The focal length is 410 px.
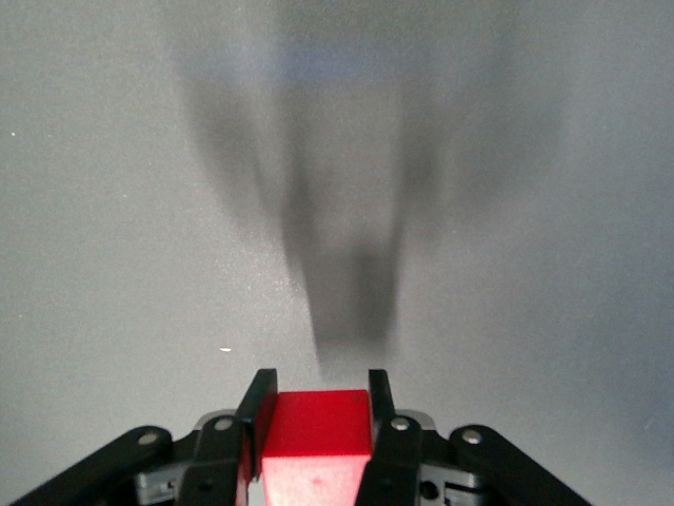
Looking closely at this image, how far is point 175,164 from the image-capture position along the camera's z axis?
16.1 centimetres

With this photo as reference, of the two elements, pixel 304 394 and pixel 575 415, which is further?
pixel 575 415

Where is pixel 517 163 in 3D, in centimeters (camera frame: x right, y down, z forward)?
(7.2, -3.7, 16.5)

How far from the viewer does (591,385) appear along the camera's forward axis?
227mm

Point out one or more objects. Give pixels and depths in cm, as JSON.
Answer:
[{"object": "red cube", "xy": [316, 422], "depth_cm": 13.6}]

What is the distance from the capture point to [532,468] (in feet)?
0.31

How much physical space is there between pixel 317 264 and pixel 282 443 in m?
0.08

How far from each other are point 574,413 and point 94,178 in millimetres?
278

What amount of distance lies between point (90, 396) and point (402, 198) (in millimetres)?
196

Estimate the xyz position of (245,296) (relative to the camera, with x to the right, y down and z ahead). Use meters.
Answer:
(-0.044, 0.020, 0.191)

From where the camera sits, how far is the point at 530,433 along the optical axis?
24.4 centimetres

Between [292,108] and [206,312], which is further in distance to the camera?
[206,312]

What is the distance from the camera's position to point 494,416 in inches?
9.30

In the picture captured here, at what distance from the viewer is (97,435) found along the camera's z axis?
0.23m

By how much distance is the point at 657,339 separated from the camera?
21.3 centimetres

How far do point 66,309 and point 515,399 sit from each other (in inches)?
9.41

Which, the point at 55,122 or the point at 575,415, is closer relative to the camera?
the point at 55,122

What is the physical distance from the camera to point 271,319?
0.649 ft
